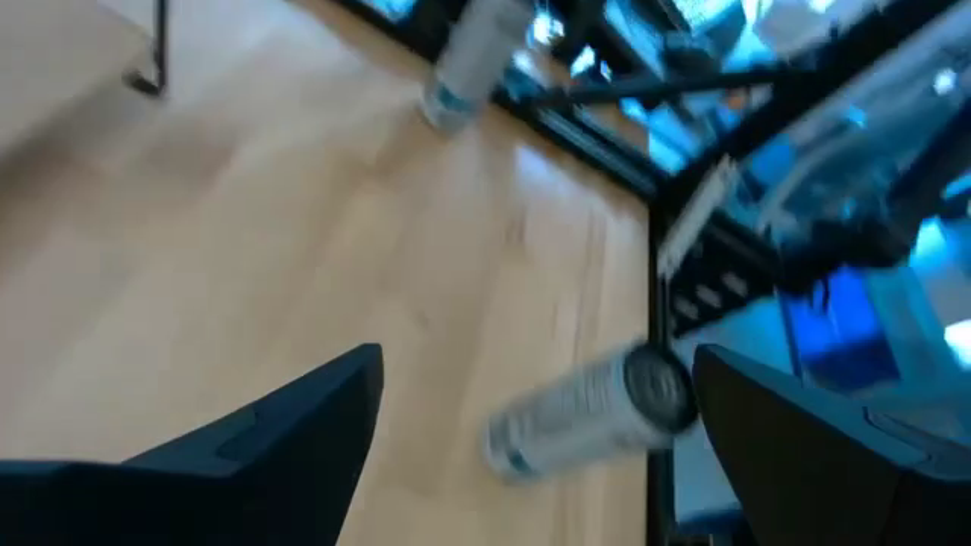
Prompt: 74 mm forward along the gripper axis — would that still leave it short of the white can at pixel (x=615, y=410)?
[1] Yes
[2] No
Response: [1] Yes

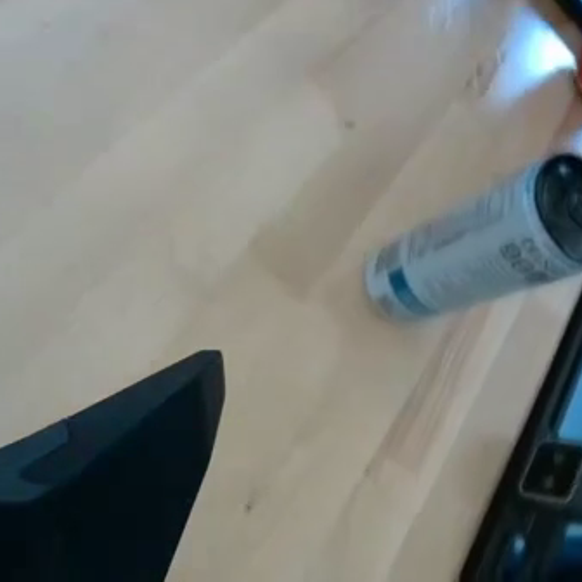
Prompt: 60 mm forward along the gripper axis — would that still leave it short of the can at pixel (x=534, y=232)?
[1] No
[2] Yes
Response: [2] Yes

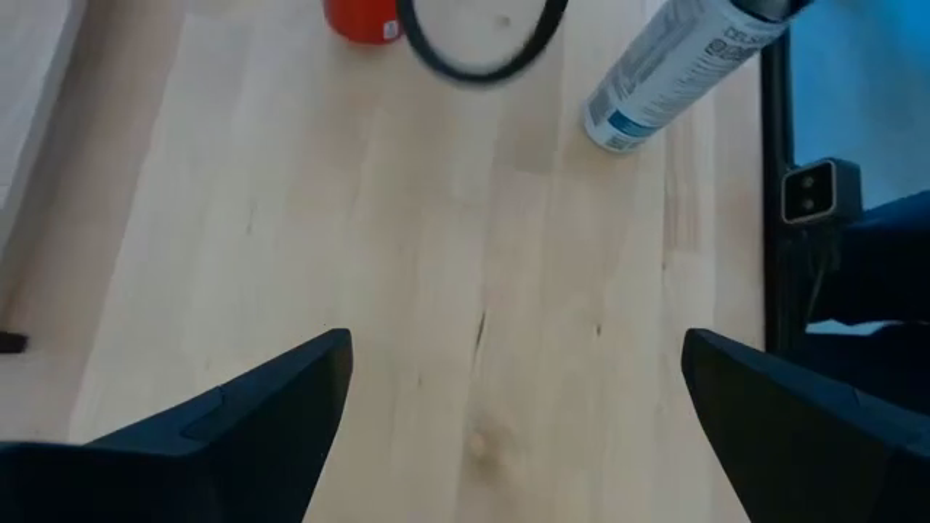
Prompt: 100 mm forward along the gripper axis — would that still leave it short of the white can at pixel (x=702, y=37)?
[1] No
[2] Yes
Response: [2] Yes

